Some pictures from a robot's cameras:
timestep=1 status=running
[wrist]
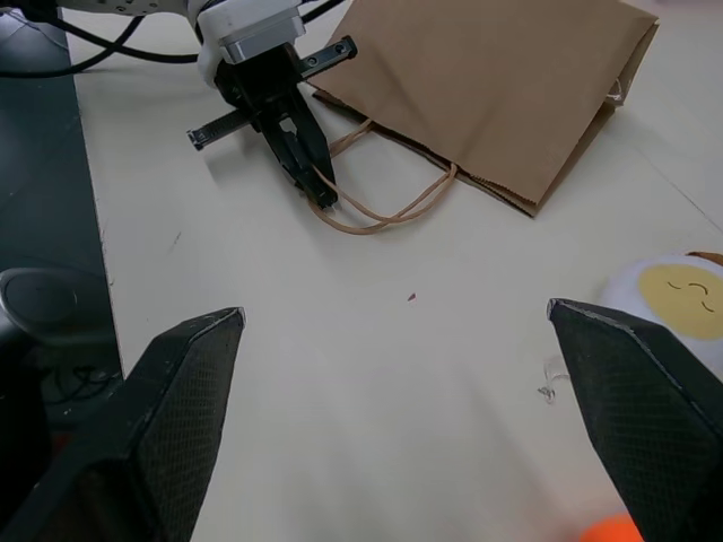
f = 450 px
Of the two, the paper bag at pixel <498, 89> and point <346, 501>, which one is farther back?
The paper bag at pixel <498, 89>
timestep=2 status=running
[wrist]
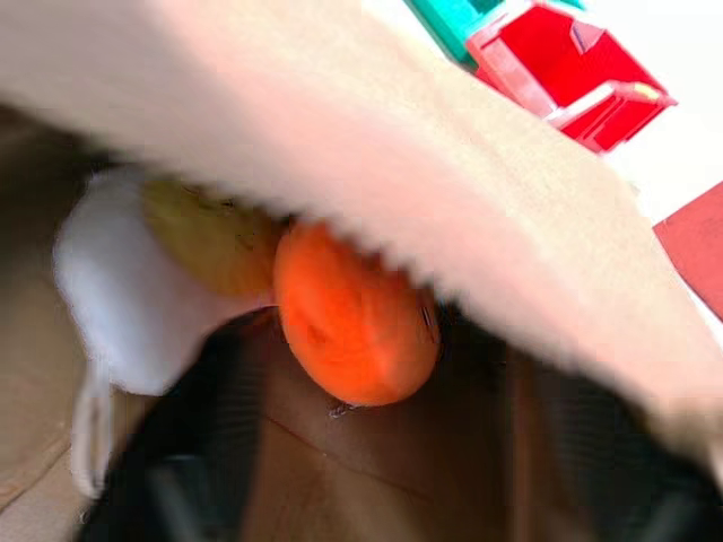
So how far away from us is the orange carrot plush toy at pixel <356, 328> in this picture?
4.2 in
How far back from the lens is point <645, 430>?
2.5 in
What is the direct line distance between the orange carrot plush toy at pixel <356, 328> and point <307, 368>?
0.8 in
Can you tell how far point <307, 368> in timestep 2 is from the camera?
4.6 in
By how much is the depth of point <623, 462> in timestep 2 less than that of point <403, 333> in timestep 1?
7.3 in
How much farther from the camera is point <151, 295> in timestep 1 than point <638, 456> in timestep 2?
7.8 in
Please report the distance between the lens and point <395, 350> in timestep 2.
4.2 in
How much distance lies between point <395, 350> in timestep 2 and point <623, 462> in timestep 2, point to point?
2.1 in
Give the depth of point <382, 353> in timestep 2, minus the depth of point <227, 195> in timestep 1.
-7.4 in
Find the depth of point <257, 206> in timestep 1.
11.5 in
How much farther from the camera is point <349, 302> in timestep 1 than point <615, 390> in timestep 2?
7.5 in
